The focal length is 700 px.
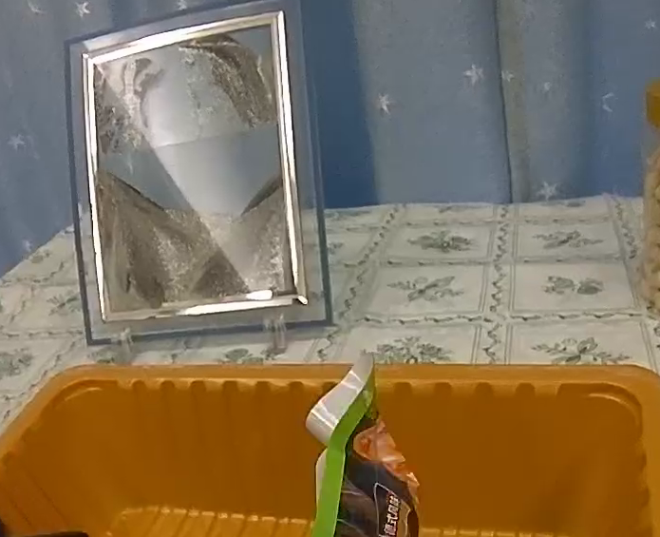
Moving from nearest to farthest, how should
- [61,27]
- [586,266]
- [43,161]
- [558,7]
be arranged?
[586,266]
[558,7]
[61,27]
[43,161]

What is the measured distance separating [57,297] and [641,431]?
1.670ft

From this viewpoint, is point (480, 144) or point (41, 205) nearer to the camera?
point (480, 144)

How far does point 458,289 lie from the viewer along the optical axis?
0.483 m

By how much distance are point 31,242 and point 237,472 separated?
66.1cm

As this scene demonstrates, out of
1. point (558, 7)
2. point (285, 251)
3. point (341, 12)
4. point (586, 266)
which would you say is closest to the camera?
point (285, 251)

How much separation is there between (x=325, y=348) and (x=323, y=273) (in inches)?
1.82

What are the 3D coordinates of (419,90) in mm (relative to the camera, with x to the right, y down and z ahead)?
(78, -162, 625)

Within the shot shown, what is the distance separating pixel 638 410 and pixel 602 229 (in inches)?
13.55

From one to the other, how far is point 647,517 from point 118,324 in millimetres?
371

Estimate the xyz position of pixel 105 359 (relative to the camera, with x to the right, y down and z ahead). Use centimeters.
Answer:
(-15.5, 5.9, 47.1)

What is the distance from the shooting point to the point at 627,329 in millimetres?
399

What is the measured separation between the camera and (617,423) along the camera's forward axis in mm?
239

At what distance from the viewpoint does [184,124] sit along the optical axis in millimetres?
456

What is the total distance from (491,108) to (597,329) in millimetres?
287

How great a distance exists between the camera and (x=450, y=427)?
0.869 ft

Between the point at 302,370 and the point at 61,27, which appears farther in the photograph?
the point at 61,27

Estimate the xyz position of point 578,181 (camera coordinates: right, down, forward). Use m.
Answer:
(0.237, -0.091, 0.657)

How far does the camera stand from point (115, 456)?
0.320 meters

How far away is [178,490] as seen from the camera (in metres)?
0.315

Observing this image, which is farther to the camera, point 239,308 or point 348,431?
point 239,308

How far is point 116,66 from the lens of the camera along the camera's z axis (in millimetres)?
465

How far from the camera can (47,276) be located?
63.8cm
